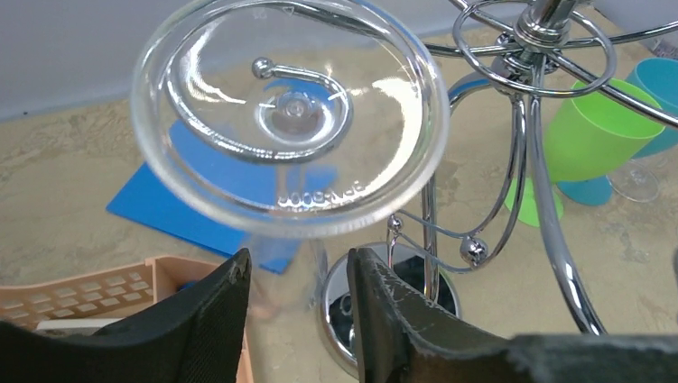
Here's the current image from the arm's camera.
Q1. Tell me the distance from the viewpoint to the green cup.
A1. Around 35.9 cm.

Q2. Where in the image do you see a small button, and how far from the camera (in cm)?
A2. Not in view.

